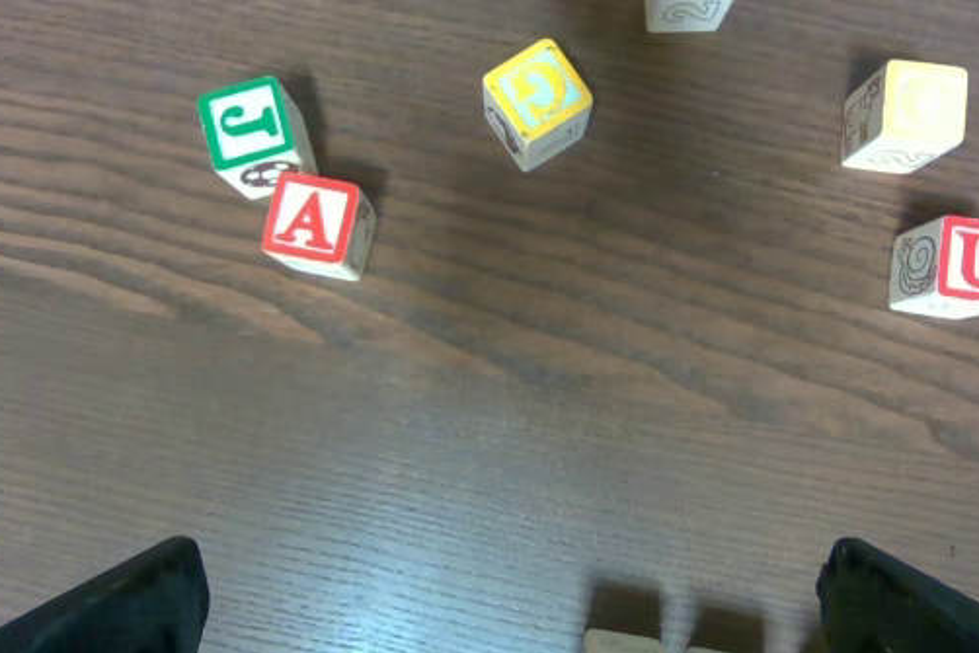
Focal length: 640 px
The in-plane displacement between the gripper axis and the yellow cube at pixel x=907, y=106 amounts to 144 mm right and 52 mm up.
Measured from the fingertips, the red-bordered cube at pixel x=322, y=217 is 164 mm away.
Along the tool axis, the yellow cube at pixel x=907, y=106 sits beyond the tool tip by 172 mm.
